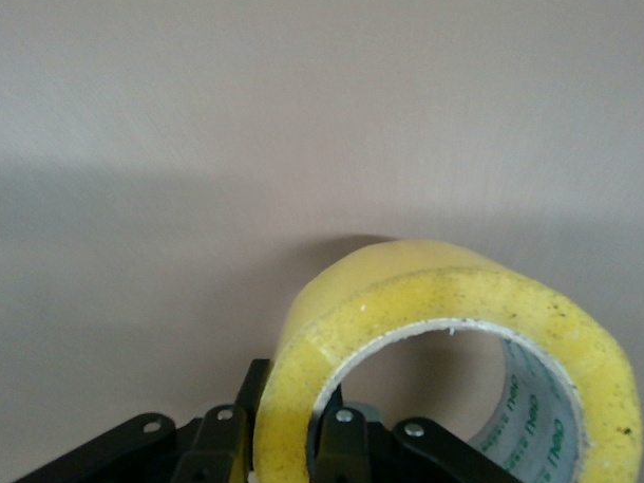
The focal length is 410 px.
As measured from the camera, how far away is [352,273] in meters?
0.13

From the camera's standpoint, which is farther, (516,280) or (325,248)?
(325,248)

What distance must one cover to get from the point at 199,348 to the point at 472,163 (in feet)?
0.50

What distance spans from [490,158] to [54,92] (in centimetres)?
19.4

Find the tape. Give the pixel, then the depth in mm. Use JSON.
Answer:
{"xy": [442, 304], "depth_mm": 107}

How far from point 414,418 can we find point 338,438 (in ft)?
0.08

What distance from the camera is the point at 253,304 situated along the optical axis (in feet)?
0.62

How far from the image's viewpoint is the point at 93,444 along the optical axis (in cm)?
10.4

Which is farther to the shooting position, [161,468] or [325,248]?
[325,248]

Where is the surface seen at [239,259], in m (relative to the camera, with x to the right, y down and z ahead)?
(-0.038, 0.008, 0.186)

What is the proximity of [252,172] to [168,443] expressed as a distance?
4.43 inches

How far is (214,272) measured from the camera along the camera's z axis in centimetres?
18.6

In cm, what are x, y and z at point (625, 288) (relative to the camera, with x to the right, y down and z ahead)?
(14.8, 2.3, 19.8)

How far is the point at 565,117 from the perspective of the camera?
0.19m

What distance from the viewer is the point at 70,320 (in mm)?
186

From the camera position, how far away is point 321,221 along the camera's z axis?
7.33 inches

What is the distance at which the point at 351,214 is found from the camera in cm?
18.6

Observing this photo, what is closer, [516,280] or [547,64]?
[516,280]
